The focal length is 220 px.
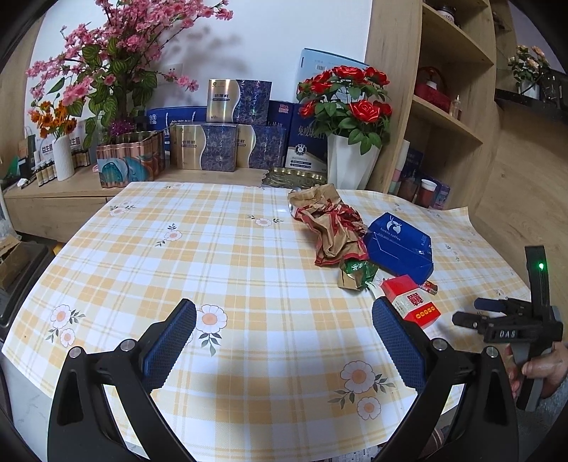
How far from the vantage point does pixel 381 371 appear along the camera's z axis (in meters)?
0.188

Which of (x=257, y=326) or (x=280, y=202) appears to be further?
(x=280, y=202)

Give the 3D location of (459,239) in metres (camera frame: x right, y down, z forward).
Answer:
(0.543, 0.009, 0.510)

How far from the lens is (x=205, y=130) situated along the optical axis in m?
0.636

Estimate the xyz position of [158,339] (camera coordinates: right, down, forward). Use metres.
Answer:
(-0.049, 0.040, 0.069)

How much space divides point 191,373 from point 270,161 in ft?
2.394

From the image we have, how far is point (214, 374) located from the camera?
0.557ft

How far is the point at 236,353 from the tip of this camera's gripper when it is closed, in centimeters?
11.4

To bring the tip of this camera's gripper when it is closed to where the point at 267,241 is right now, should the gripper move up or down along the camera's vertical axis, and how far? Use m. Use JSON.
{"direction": "up", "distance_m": 0.027}

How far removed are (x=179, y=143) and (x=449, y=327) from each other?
34.61 inches

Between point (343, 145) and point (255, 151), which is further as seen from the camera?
point (255, 151)

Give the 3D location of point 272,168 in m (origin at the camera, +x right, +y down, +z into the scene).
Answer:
(-0.039, -0.251, 0.781)

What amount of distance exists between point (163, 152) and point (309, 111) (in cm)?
52.0

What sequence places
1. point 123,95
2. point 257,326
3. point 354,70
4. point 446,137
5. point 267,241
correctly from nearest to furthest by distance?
point 257,326, point 267,241, point 354,70, point 123,95, point 446,137

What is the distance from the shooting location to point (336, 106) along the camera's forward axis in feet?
1.570

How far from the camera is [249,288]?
0.891ft

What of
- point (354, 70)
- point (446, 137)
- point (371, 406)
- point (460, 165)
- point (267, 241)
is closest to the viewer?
point (371, 406)

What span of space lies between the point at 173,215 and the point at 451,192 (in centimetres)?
102.0

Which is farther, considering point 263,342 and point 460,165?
point 460,165

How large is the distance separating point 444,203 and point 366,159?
1.684 ft

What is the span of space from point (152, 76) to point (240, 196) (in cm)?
67.6

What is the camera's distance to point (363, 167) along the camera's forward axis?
0.605 metres

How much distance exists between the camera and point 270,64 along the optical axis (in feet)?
2.232

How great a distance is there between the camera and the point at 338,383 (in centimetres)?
17.7

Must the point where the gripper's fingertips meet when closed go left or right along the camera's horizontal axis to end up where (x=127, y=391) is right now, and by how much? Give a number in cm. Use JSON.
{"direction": "left", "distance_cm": 4.6}

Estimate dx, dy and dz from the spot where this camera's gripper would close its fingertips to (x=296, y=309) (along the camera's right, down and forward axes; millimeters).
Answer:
(17, 54, 124)

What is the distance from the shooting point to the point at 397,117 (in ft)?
1.697
